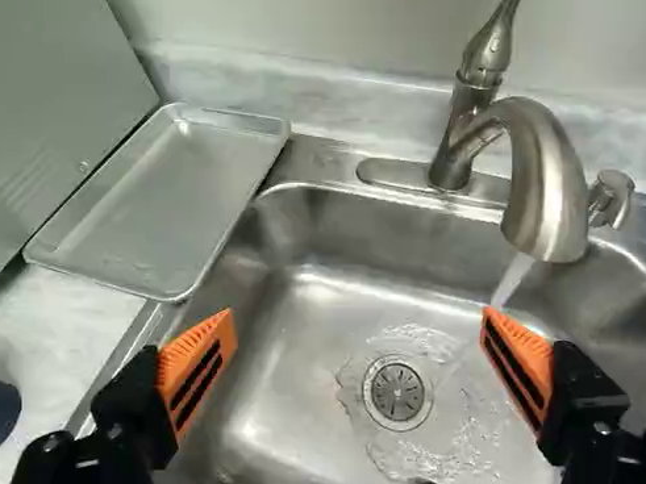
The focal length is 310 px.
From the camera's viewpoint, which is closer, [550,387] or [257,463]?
[550,387]

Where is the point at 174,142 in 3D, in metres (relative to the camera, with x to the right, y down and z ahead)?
(-0.246, -0.166, 0.556)

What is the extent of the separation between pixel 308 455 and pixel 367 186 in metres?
0.406

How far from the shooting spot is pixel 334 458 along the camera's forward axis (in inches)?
18.03

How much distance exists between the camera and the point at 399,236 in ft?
1.590

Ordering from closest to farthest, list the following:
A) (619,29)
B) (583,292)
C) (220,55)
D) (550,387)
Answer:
1. (550,387)
2. (619,29)
3. (583,292)
4. (220,55)

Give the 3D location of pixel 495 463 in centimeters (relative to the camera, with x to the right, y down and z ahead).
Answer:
(24.7, 32.0, 42.2)

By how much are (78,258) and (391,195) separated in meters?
0.418

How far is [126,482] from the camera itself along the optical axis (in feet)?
0.312

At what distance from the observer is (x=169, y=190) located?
49.3 centimetres

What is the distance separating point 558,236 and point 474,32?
12.87 inches

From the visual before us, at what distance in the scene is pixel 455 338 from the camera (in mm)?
516

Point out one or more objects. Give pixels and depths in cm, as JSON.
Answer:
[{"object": "running faucet", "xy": [546, 200], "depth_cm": 18.3}, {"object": "stainless sink", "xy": [258, 449], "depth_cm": 47.0}]

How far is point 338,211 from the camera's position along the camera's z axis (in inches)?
19.32

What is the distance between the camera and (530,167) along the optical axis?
0.191 metres

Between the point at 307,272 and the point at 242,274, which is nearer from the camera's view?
the point at 242,274

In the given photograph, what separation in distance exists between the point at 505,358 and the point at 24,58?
53.9 centimetres

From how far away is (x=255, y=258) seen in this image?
0.498 meters
